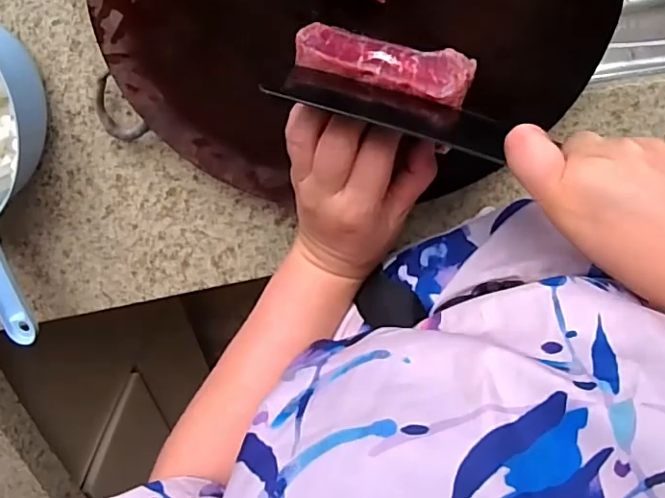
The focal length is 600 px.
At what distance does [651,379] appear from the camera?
19.6 centimetres

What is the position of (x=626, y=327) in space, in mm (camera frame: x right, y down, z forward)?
(126, 35, 233)

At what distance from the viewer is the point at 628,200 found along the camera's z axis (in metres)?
0.255

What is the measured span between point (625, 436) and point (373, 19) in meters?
0.294

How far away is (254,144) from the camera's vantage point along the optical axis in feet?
1.331

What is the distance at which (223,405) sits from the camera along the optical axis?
1.230 ft

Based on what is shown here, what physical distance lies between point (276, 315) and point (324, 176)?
0.106m

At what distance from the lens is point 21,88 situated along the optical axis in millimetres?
373

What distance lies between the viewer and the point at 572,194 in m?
0.269

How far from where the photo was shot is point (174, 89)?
1.278 ft

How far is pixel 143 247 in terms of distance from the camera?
0.489 metres

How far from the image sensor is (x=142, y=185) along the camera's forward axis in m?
0.465

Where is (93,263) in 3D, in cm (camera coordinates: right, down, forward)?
(-21.4, 1.3, 49.9)

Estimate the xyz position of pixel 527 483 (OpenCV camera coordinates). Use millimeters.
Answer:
(66, 82, 186)

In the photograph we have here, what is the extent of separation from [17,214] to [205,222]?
7.16 inches
